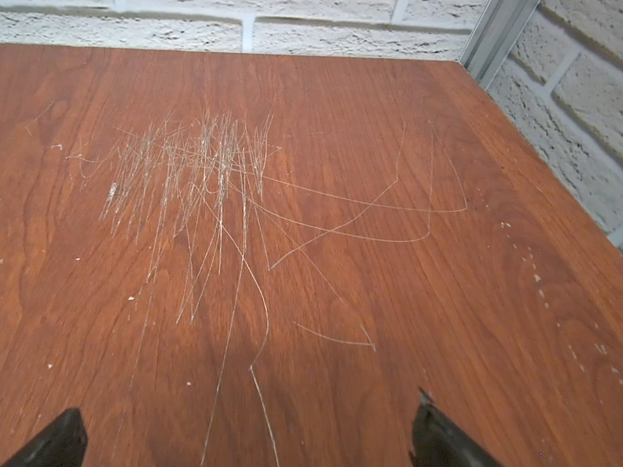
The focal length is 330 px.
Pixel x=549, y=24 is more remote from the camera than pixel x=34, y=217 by 20.5 cm.
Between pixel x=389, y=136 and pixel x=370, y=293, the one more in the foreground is pixel x=370, y=293.
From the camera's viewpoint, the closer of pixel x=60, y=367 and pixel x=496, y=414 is pixel x=60, y=367.
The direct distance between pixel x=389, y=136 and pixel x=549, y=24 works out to 22.4 cm.
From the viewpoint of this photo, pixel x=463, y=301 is 23.5 cm away.
